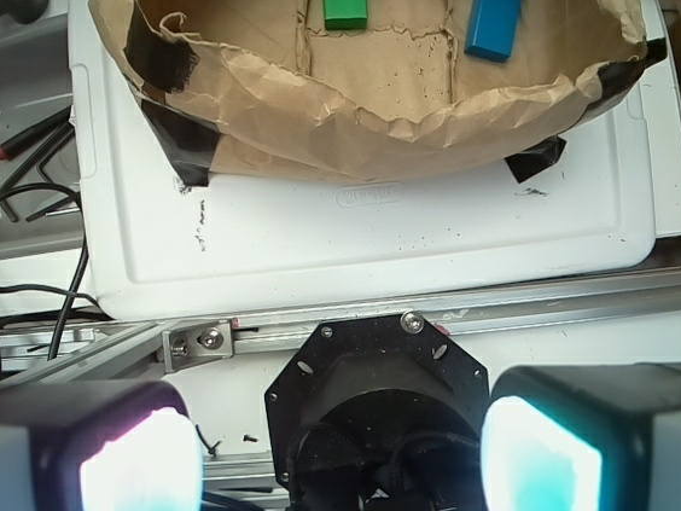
Report the depth value at point 364,87. Use millimetres. A rough figure will do. 296 mm.
Report the depth value at the green block at 347,0. Use millimetres. A rough figure will do. 290 mm.
Report the depth value at point 399,105. Use millimetres. A rough figure will do. 295 mm.
Report the depth value at point 337,51. Use millimetres. A rough figure will do. 297 mm.
Report the depth value at point 419,185. Use millimetres. A rough figure will do. 304 mm.
Report the depth value at point 523,184. Use millimetres. A rough figure will do. 306 mm.
Can you estimate how far the green block at 347,0 is from point 364,87? Use millimetres. A rough figure will do. I get 66 mm.
